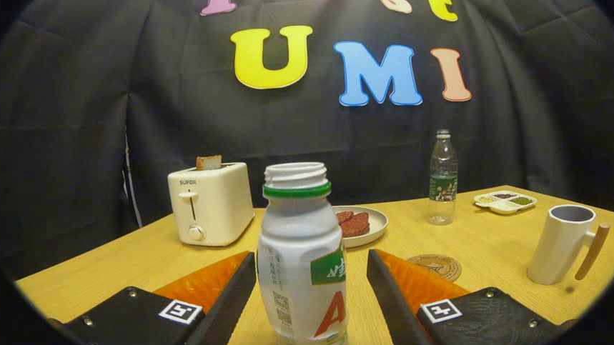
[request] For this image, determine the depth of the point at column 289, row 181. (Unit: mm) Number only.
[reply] 119
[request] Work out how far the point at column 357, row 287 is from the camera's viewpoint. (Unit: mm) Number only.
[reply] 278
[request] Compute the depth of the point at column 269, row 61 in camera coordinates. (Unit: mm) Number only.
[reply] 800
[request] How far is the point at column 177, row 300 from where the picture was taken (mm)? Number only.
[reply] 81
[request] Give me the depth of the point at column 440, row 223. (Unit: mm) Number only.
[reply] 454
